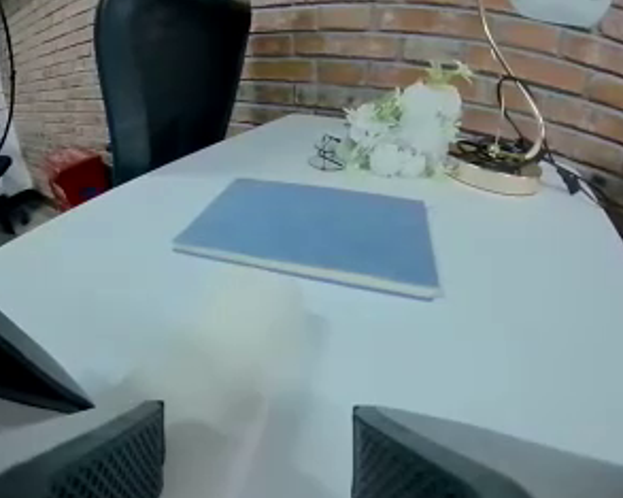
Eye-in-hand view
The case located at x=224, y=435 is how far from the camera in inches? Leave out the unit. 5.4
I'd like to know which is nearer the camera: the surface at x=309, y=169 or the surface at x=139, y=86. surface at x=139, y=86
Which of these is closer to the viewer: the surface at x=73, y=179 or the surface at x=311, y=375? surface at x=311, y=375
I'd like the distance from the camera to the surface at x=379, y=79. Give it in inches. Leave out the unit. 25.2
